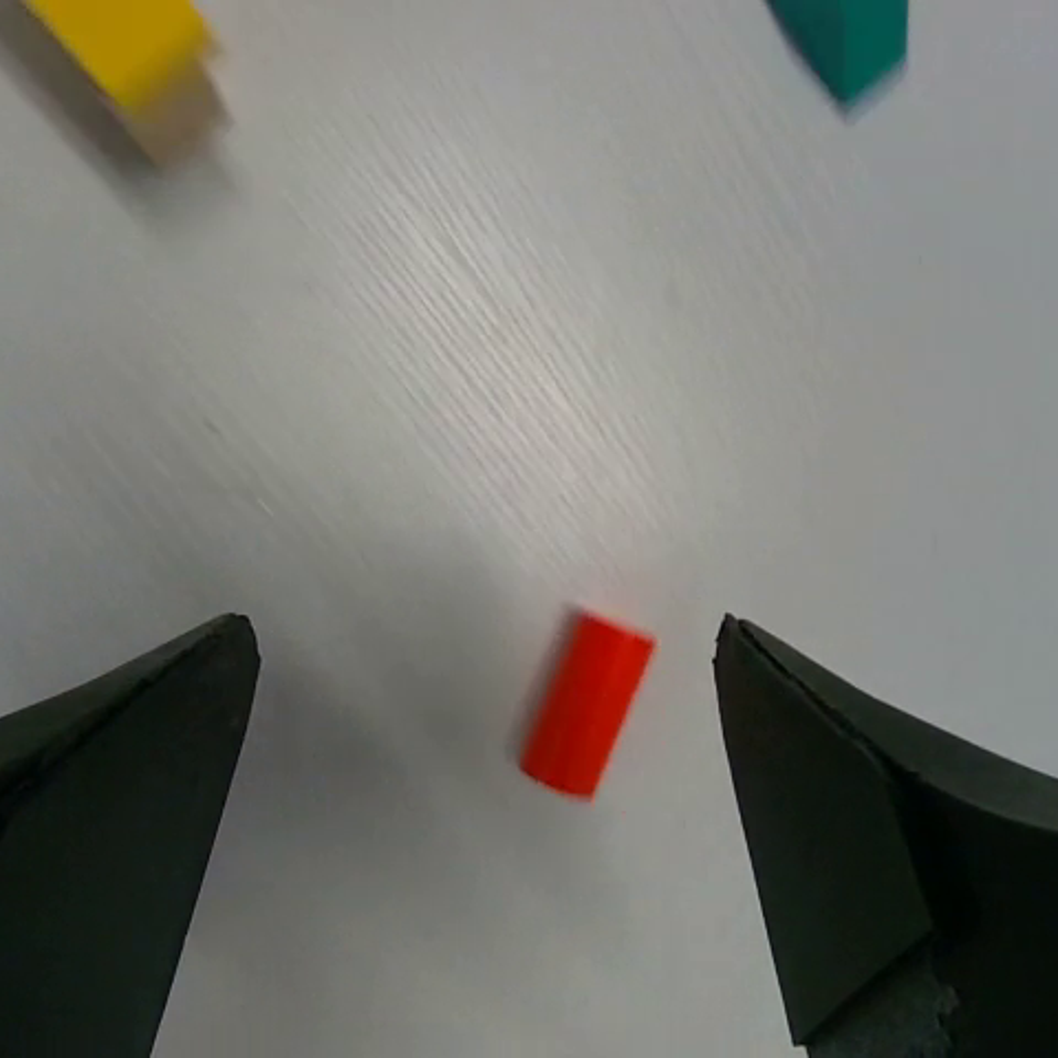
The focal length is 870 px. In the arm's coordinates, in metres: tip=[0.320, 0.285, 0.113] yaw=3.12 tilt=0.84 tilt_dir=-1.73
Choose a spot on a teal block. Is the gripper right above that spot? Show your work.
Teal block: at (851, 42)
Going straight down, the gripper lands at: (445, 577)
Gap right in the image: about 0.113 m
Gap up in the image: about 0.154 m
Image right, in the arm's axes = (cos(yaw), sin(yaw)) = (cos(3.12), sin(3.12)) = (-1.000, 0.022)
Image up, in the arm's axes = (-sin(yaw), cos(yaw)) = (-0.022, -1.000)
Move = gap right * image right + gap up * image up = 0.113 * (-1.000, 0.022) + 0.154 * (-0.022, -1.000) = (-0.116, -0.152) m
Goal = tip + move = (0.320, 0.285) + (-0.116, -0.152) = (0.204, 0.133) m
Length of the move = sqrt((-0.116)^2 + (-0.152)^2) = 0.191 m
Lined up (within 0.02 m)? 0.191 >= 0.02, so no
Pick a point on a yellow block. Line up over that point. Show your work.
Yellow block: at (135, 45)
Going straight down, the gripper lands at: (445, 577)
Gap right in the image: about -0.067 m
Gap up in the image: about 0.114 m
Image right, in the arm's axes = (cos(yaw), sin(yaw)) = (cos(3.12), sin(3.12)) = (-1.000, 0.022)
Image up, in the arm's axes = (-sin(yaw), cos(yaw)) = (-0.022, -1.000)
Move = gap right * image right + gap up * image up = -0.067 * (-1.000, 0.022) + 0.114 * (-0.022, -1.000) = (0.064, -0.115) m
Goal = tip + move = (0.320, 0.285) + (0.064, -0.115) = (0.384, 0.170) m
Length of the move = sqrt(0.064^2 + (-0.115)^2) = 0.132 m
Lined up already (within 0.02 m)? 0.132 >= 0.02, so no
